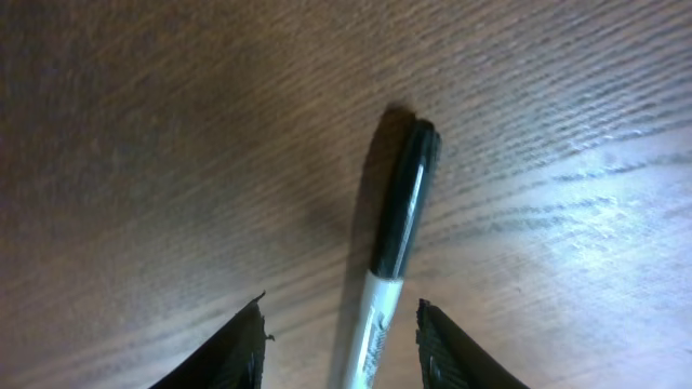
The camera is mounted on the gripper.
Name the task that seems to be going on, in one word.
Grasping

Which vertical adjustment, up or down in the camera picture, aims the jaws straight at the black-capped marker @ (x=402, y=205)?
Up

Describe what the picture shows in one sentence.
A marker with a black cap and a white barrel lies on a brown wooden surface, with two dark gripper fingertips at the bottom of the view.

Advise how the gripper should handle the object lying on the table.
Close the jaws gently across its narrow barrel and avoid pulling on the cap so that it doesn't come off.

